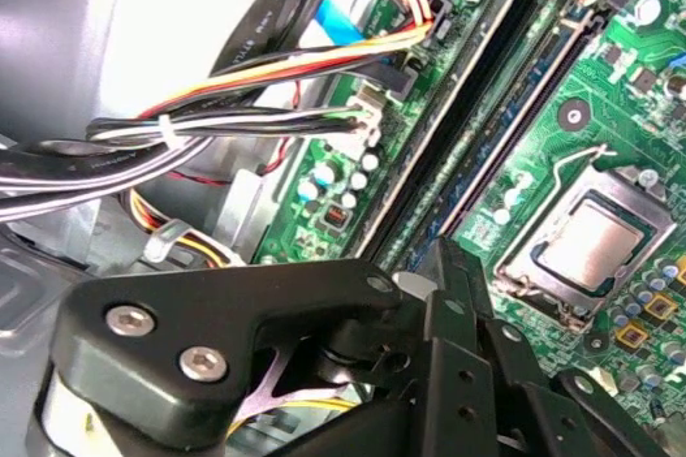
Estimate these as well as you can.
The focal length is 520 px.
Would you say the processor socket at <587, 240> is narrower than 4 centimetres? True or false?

False.

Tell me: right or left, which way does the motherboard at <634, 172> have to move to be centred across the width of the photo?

left

